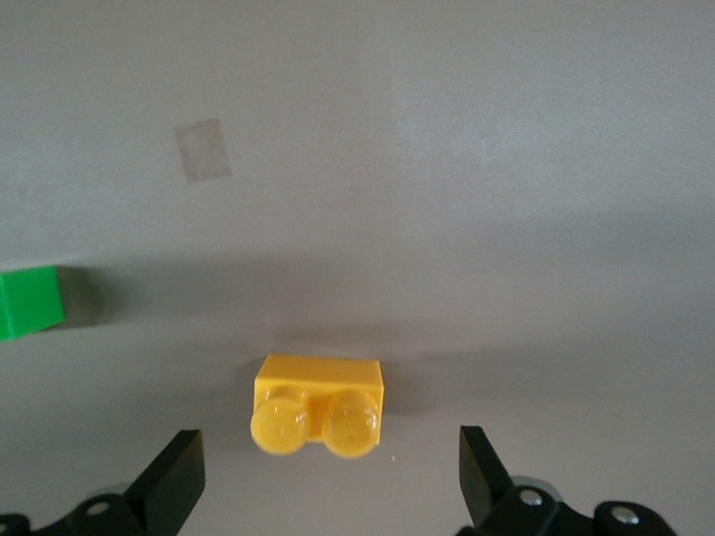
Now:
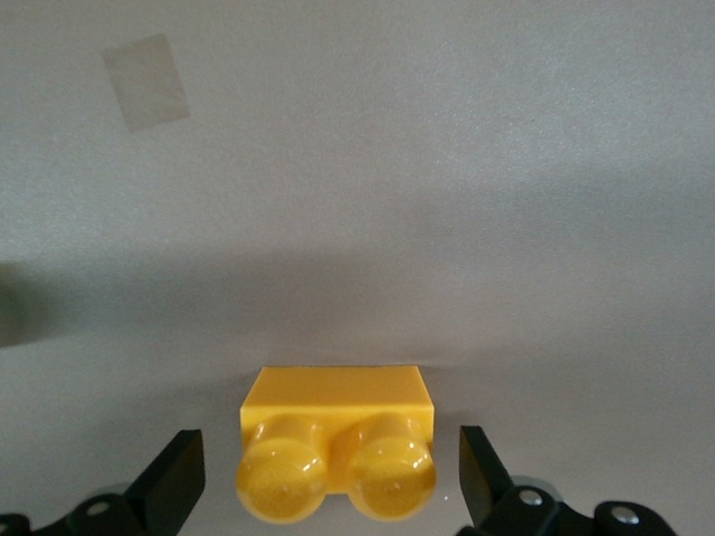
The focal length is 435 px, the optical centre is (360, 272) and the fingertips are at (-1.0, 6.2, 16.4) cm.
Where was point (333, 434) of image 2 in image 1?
[316, 399]
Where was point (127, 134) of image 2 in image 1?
[187, 184]
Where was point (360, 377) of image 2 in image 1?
[336, 365]
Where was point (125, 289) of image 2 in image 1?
[174, 291]
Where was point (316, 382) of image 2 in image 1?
[306, 366]
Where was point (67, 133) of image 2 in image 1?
[143, 180]
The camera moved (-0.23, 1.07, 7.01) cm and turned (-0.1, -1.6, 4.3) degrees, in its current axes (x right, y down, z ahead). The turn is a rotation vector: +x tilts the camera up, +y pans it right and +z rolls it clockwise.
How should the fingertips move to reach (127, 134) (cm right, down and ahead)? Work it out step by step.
In image 1: (187, 184)
Lens distortion: small
Without the rotation = (187, 184) rotated by (0.1, 1.6, -4.3) degrees = (195, 197)
Shift in x = 195 - 127 = 68 px
Pixels from centre = 195 - 360 = -165 px
Depth = (focal length * move right - pixels from centre * move ahead) / shift = (435 * (-0.23) - (-165) * 7.01) / 68 = (-100.05 - (-1156.65)) / 68 = 1056.6 / 68 = 15.5 cm
Right of the camera ≈ -8.4 cm
Down from the camera ≈ -5.0 cm
Offset = (right, down, depth) - fingertips = (-8.4, -5.0, 15.5) - (-1.0, 6.2, 16.4) = (-7.4, -11.2, -0.9) cm
Between the fingers? no
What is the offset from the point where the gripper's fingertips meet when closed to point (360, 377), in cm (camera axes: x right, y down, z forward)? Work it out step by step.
In image 1: (336, 365)
Lens distortion: small, but there's too little parallax to triangulate reliably
Estimated depth ≈ 16.3 cm
Right of the camera = (x - centre x) * depth / focal length = (360 - 360) * 16.3 / 435 = 0.0 cm
Down from the camera = (y - centre y) * depth / focal length = (377 - 272) * 16.3 / 435 = 3.9 cm
Offset = (right, down, depth) - fingertips = (0.0, 3.9, 16.3) - (-1.0, 6.2, 16.4) = (1.0, -2.3, -0.1) cm
Between the fingers? no
